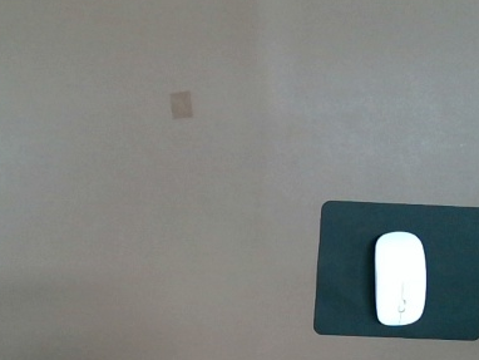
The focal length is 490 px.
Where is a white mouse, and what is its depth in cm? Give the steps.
Position in the image: (400, 272)
Endpoints: (400, 232), (400, 325)
Apparent size = 325 - 232 = 93 px
Actual size: about 10.9 cm
Distance = focal length * actual size / apparent size = 490 * 10.9 / 93 = 57.4 cm
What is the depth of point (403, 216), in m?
0.575
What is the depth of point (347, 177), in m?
0.569
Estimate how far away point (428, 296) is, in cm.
58.7
